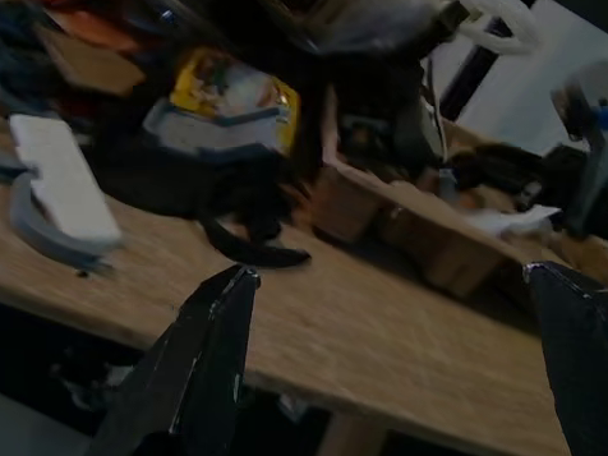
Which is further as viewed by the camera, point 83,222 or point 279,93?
point 279,93

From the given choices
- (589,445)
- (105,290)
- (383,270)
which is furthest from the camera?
(383,270)

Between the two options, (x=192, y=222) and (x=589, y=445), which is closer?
(x=589, y=445)

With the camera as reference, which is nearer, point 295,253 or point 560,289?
point 560,289

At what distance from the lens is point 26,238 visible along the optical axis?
218mm

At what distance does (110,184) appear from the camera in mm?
273

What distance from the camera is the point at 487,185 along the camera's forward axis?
15.63 inches

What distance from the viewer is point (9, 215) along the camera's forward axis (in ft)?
0.74

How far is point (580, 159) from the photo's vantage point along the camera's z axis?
363mm

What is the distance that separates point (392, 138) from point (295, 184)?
0.12 m

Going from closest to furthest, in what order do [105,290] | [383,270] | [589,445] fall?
[589,445] < [105,290] < [383,270]

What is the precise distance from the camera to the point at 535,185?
0.38 metres

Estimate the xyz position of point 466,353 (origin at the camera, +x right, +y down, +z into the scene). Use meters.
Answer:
(0.101, 0.077, 0.315)

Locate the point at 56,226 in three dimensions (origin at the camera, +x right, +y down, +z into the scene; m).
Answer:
(-0.102, -0.001, 0.223)

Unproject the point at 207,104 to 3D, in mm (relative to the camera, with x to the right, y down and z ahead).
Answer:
(-62, -80, 337)

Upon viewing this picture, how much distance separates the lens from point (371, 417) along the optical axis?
0.25 m

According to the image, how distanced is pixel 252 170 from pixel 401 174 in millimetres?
148

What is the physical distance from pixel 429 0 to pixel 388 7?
0.114 feet

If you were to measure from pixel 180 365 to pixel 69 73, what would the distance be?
258mm

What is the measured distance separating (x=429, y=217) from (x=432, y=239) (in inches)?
1.06

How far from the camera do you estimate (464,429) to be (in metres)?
0.26

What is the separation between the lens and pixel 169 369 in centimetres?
7.5

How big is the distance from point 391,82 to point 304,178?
0.510 feet
